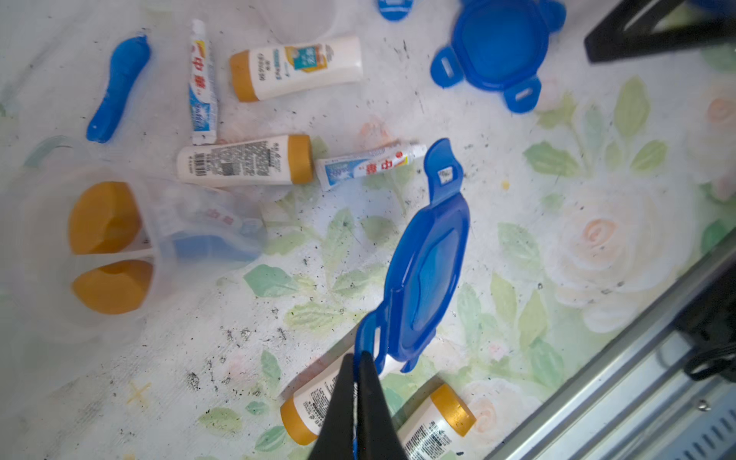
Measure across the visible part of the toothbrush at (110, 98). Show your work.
Real size ≈ 10.4 cm
Edge pixels: (91, 141), (140, 35)
Size in pixels = √((140 - 91)² + (141 - 35)²) = 117 px
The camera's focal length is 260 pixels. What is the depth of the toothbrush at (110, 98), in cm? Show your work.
Distance from the camera = focal length · real size / size in pixels = 260 · 10.4 / 117 = 23.1 cm
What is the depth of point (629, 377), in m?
0.237
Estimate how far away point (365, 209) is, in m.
0.245
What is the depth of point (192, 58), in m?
0.235
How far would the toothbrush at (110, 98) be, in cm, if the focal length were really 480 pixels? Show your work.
Distance from the camera = focal length · real size / size in pixels = 480 · 10.4 / 117 = 42.7 cm
